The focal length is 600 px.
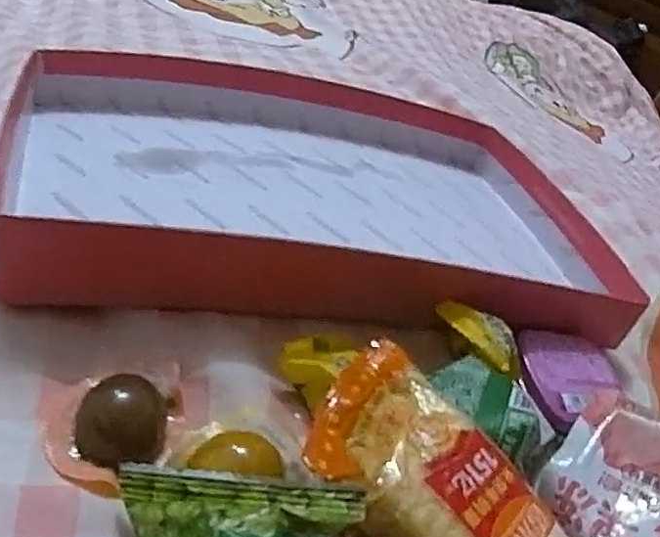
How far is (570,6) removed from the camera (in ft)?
4.591

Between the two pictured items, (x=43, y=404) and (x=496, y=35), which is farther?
(x=496, y=35)

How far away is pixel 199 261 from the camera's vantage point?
0.570ft

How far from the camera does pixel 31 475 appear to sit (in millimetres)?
128

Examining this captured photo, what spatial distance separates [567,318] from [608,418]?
0.226ft

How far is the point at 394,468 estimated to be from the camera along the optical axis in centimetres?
12.9

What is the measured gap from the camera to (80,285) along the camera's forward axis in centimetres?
16.5

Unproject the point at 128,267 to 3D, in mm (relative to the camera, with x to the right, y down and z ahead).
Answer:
(-58, -1, 167)

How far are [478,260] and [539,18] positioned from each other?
4.065 ft

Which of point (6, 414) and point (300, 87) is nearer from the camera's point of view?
point (6, 414)

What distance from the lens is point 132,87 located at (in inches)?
11.62

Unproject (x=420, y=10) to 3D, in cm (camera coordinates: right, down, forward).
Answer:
(17.5, -43.6, 94.1)

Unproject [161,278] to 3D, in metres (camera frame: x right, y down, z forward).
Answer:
(-0.050, 0.002, 0.174)

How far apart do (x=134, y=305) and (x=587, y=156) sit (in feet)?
2.241

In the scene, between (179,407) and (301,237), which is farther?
(301,237)

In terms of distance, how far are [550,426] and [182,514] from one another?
14.9 cm

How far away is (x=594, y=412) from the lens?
18.4 centimetres

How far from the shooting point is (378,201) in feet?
0.978

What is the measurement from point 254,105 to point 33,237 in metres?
0.198

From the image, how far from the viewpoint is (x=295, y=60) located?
1.860 ft

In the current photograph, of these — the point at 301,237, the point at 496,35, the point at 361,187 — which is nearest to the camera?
the point at 301,237

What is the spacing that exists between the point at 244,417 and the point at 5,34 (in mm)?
380

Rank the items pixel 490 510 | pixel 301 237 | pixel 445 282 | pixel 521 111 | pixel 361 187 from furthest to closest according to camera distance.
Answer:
pixel 521 111
pixel 361 187
pixel 301 237
pixel 445 282
pixel 490 510
